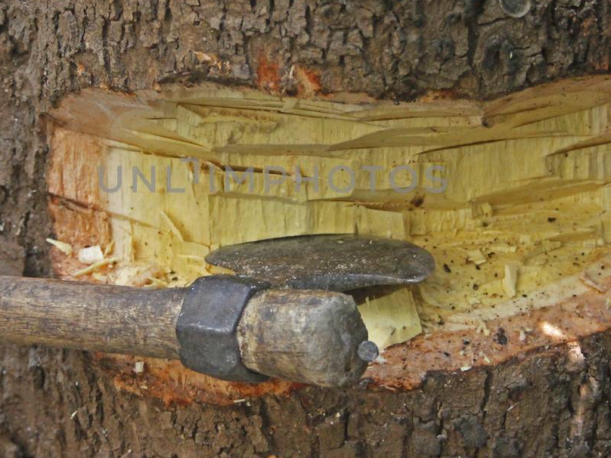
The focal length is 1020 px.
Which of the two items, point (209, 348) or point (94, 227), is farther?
point (94, 227)

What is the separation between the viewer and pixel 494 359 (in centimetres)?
178

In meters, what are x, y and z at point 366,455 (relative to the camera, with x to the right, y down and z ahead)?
(0.11, 0.40, 1.82)

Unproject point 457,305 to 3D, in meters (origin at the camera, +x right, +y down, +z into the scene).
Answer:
(0.27, 0.14, 1.85)

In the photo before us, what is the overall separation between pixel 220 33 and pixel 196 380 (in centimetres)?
62

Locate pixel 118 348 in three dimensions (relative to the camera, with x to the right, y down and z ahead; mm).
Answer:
(-307, 195, 1671)

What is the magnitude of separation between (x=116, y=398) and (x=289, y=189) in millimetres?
520

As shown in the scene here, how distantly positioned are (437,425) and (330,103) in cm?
59

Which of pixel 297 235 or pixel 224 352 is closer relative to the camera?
pixel 224 352

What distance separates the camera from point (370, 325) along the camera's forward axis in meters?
1.78

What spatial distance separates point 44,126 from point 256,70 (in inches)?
22.3

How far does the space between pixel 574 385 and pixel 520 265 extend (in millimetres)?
233

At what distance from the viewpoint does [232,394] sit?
1.81 meters

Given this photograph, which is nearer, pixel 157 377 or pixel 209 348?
pixel 209 348

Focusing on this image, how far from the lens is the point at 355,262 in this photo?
1.72m

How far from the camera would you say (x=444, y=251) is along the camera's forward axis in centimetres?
193

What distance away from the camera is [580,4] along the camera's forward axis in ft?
5.28

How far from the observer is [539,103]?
5.75 feet

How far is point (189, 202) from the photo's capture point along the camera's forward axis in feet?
6.32

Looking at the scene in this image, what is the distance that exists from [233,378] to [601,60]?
78 centimetres

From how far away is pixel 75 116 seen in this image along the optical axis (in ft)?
6.31
